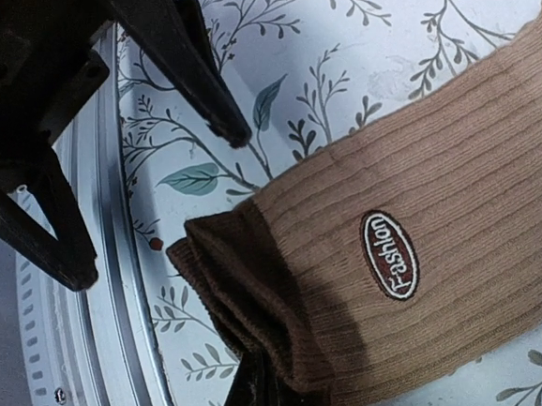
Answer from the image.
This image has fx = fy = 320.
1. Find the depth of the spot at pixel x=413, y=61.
~11.0 centimeters
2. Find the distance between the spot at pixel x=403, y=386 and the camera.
~7.7 centimeters
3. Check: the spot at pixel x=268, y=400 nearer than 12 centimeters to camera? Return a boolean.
true
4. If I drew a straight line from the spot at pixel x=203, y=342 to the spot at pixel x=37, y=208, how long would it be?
~16.6 centimeters
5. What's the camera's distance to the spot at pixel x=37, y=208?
~18.6 centimeters
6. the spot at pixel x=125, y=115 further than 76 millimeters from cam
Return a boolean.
true
